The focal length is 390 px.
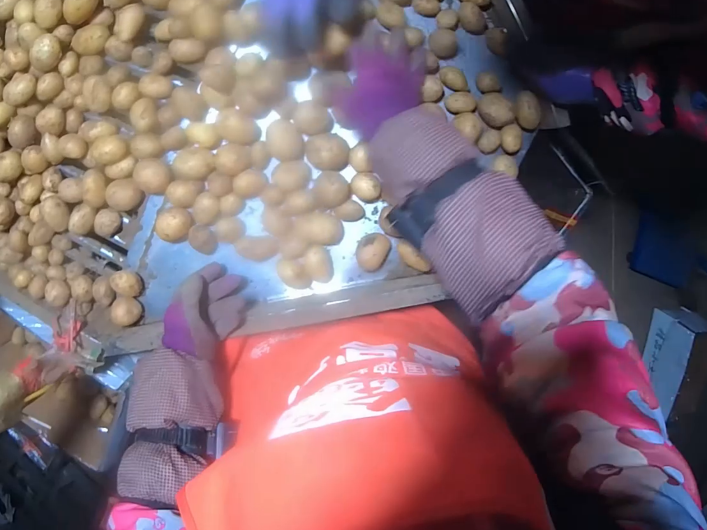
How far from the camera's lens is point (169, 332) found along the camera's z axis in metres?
0.42

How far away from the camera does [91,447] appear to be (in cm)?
61.6

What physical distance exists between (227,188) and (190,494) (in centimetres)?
37.7

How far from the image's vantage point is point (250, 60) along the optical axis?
1.398ft

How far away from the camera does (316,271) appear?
504 mm

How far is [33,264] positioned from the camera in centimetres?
45.8

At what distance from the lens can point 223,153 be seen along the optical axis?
45.7cm

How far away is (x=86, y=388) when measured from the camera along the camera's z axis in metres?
0.64

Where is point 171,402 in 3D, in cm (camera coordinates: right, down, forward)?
(-18.7, 14.3, 36.0)

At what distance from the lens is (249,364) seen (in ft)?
1.58

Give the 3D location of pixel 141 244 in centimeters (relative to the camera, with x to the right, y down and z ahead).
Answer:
(-29.6, -3.5, 50.0)

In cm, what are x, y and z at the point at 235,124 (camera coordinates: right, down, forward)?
(-14.0, -18.1, 45.9)

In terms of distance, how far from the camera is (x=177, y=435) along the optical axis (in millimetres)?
353
